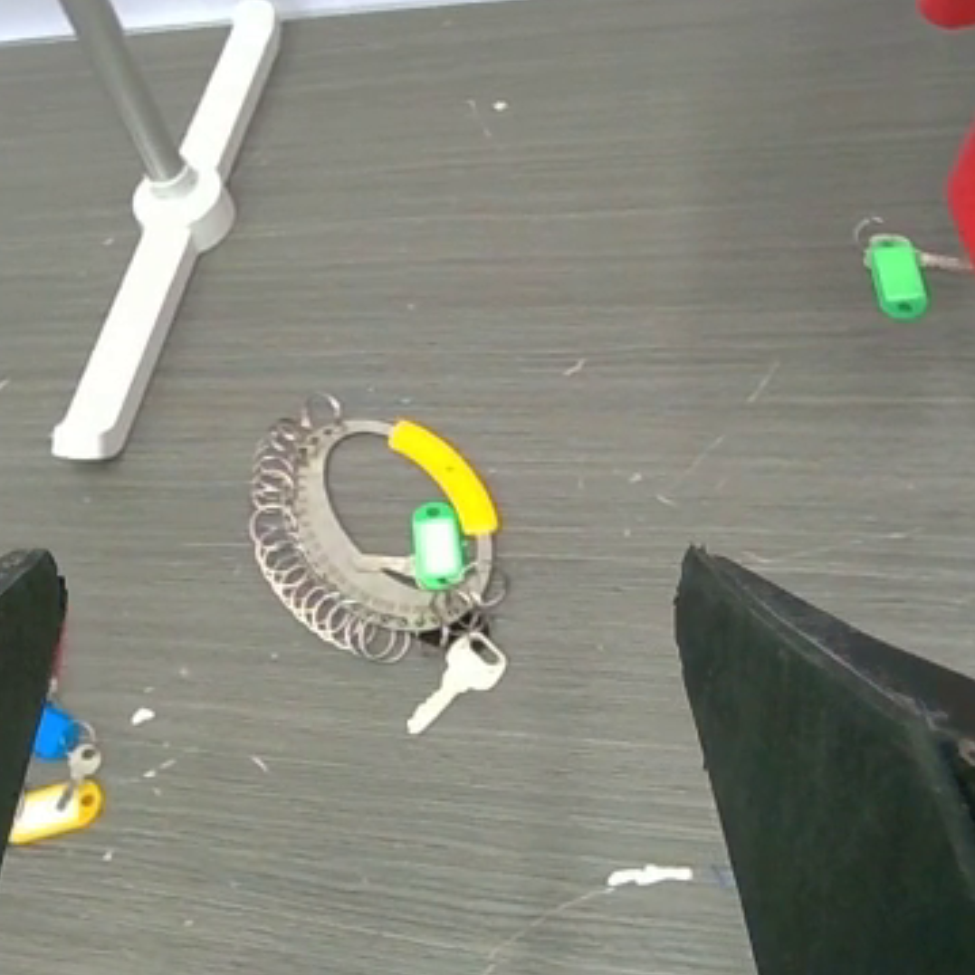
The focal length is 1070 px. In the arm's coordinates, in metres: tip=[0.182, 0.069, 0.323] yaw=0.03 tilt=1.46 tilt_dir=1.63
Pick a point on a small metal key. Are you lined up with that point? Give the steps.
Small metal key: at (476, 666)
Going straight down, the gripper lands at: (564, 942)
Offset right in the image ≈ -0.028 m
Offset up in the image ≈ 0.113 m
Image right, in the arm's axes = (cos(yaw), sin(yaw)) = (cos(0.03), sin(0.03)) = (1.000, 0.030)
Image up, in the arm's axes = (-sin(yaw), cos(yaw)) = (-0.030, 1.000)
Move = offset right × image right + offset up × image up = -0.028 × (1.000, 0.030) + 0.113 × (-0.030, 1.000) = (-0.031, 0.112) m
New position = tip + move = (0.182, 0.069) + (-0.031, 0.112) = (0.151, 0.181) m
Length of the move = √((-0.031)² + 0.112²) = 0.116 m
Lined up (within 0.02 m)? 0.116 ≥ 0.02, so no
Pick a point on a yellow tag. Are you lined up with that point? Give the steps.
Yellow tag: at (42, 818)
Going straight down, the gripper lands at: (564, 942)
Offset right in the image ≈ -0.226 m
Offset up in the image ≈ 0.058 m
Image right, in the arm's axes = (cos(yaw), sin(yaw)) = (cos(0.03), sin(0.03)) = (1.000, 0.030)
Image up, in the arm's axes = (-sin(yaw), cos(yaw)) = (-0.030, 1.000)
Move = offset right × image right + offset up × image up = -0.226 × (1.000, 0.030) + 0.058 × (-0.030, 1.000) = (-0.228, 0.051) m
New position = tip + move = (0.182, 0.069) + (-0.228, 0.051) = (-0.046, 0.120) m
Length of the move = √((-0.228)² + 0.051²) = 0.234 m
Lined up (within 0.02 m)? 0.234 ≥ 0.02, so no
